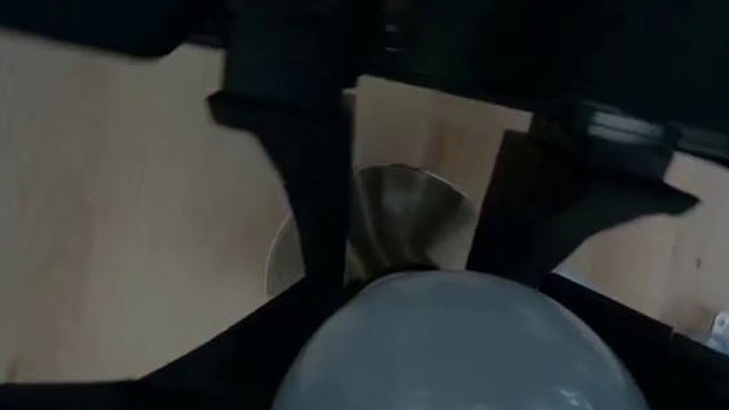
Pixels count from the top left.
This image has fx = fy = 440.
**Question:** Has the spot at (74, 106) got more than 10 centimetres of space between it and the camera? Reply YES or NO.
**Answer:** YES.

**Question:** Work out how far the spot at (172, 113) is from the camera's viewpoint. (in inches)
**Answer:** About 7.2 inches.

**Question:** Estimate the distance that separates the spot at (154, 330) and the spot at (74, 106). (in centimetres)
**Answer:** About 9.5 centimetres.

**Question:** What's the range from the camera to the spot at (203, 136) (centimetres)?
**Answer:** About 18.5 centimetres.

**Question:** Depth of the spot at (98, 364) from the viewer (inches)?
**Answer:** About 7.4 inches.

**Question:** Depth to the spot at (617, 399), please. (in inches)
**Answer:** About 2.3 inches.

